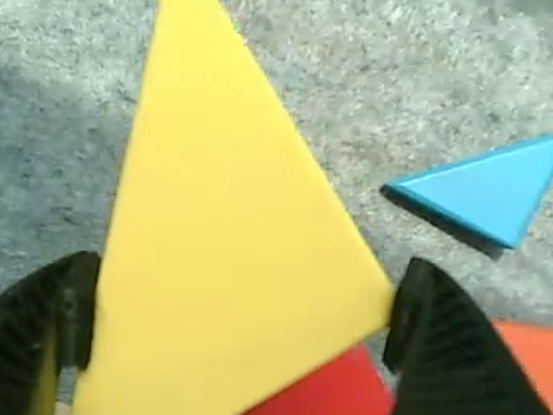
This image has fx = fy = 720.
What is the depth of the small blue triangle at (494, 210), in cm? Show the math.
Actual size ≈ 2.3 cm
Edge pixels: (479, 157), (505, 246)
Size in pixels = √((505 − 479)² + (246 − 157)²) = 93 px
Depth = focal length × actual size / size in pixels = 720 × 2.3 / 93 = 17.8 cm
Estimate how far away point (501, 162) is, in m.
0.181
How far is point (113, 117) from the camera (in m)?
0.198
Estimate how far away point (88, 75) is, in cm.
19.8
